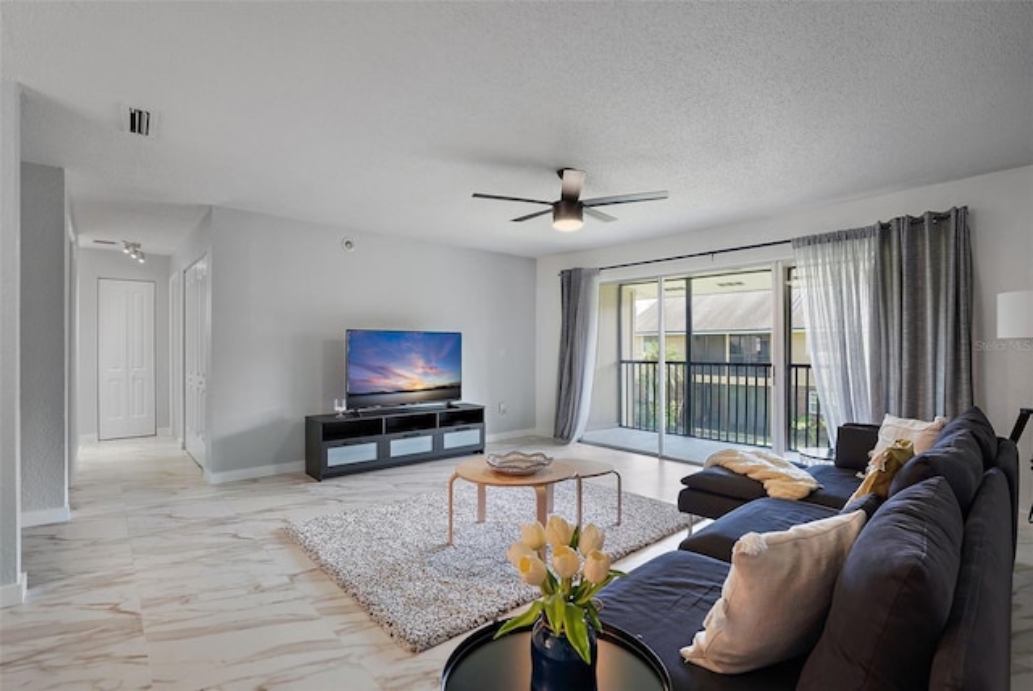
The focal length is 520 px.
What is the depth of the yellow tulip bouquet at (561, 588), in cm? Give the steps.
Edge pixels: (590, 524), (558, 636)
Actual size ≈ 23.1 cm
Size in the image = √((590 - 558)² + (636 - 524)²) = 116 px
Depth = focal length · actual size / size in the image = 520 · 23.1 / 116 = 103.6 cm
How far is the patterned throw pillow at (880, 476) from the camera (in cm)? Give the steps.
Edge pixels: (896, 440), (853, 503)
Actual size ≈ 30.8 cm
Size in the image = √((896 - 853)² + (503 - 440)²) = 76 px
Depth = focal length · actual size / size in the image = 520 · 30.8 / 76 = 210.7 cm
